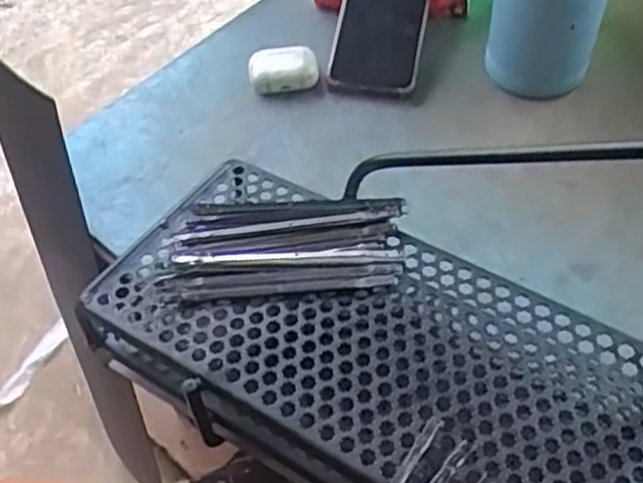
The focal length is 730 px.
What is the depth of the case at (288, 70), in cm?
66.2
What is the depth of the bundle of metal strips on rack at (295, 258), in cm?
42.9
